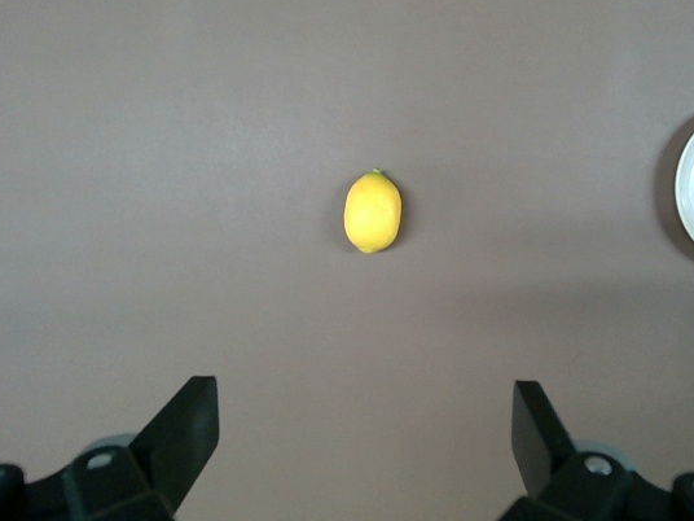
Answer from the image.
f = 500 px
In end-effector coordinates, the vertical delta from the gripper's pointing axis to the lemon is 0.04 m up.
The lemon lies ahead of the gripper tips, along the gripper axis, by 0.38 m.
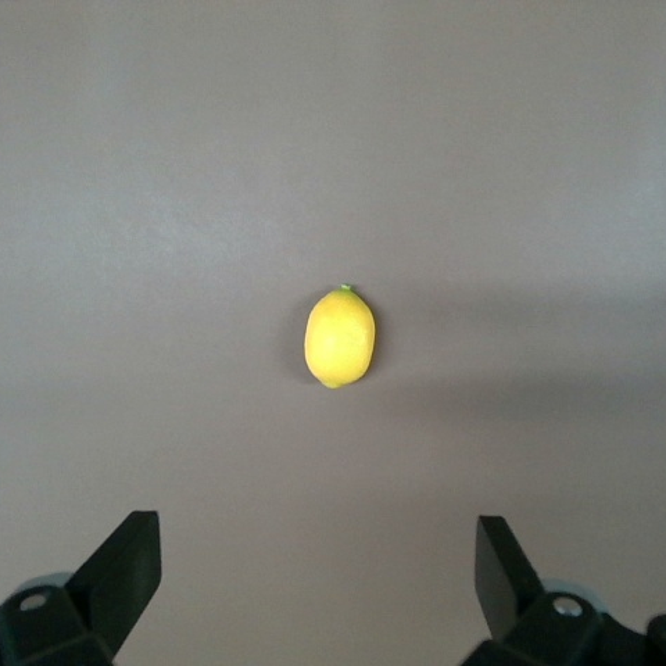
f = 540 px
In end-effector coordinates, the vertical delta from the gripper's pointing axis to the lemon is 0.04 m up.
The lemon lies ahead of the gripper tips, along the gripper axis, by 0.30 m.
